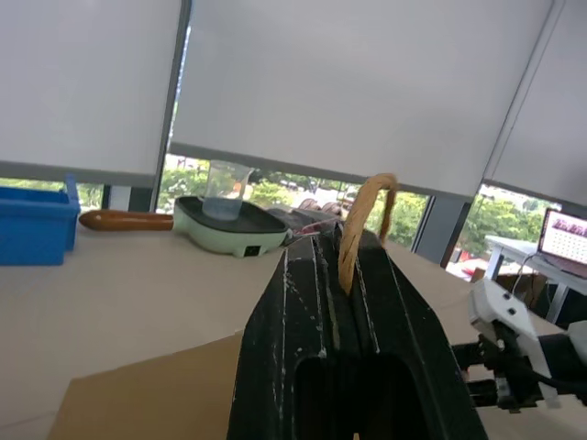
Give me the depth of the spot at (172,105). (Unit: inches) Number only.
30.1

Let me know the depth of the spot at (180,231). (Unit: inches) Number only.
23.2

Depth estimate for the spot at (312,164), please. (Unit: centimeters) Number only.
104.1

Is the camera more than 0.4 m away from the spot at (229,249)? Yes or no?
yes

